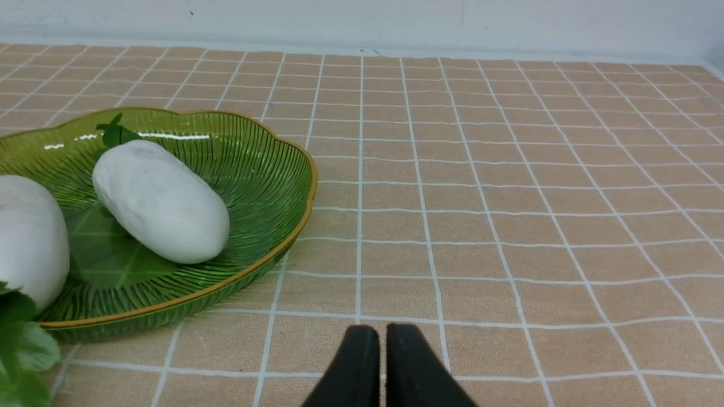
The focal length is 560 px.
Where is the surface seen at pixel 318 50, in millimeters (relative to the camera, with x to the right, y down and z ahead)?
(-54, -191, 718)

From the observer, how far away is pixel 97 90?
586mm

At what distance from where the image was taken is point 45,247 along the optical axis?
29.8 centimetres

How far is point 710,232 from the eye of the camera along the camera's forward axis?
1.341 ft

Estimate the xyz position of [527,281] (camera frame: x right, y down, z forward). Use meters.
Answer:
(0.106, 0.050, 0.360)

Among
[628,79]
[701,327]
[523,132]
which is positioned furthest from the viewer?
[628,79]

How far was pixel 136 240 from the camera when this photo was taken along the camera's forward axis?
0.381 metres

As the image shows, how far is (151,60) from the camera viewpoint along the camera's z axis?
0.667 metres

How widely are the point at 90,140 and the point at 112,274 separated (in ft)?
0.427

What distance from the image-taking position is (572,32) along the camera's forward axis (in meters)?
0.715

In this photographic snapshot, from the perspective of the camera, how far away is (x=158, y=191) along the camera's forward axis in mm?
342

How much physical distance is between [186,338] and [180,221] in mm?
69

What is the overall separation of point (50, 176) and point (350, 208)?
0.219 m

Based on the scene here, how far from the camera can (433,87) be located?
2.067ft

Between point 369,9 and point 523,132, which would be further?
point 369,9

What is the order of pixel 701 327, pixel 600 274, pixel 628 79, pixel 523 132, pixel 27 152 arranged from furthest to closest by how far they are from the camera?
pixel 628 79, pixel 523 132, pixel 27 152, pixel 600 274, pixel 701 327

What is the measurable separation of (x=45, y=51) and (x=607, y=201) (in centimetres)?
63.9

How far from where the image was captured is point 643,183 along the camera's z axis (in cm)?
46.6

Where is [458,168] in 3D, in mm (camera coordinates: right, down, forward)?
(82, -30, 482)

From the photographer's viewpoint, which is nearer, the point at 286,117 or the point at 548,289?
the point at 548,289

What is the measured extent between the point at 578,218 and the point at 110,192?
0.325 m

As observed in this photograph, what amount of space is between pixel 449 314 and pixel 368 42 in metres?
0.484
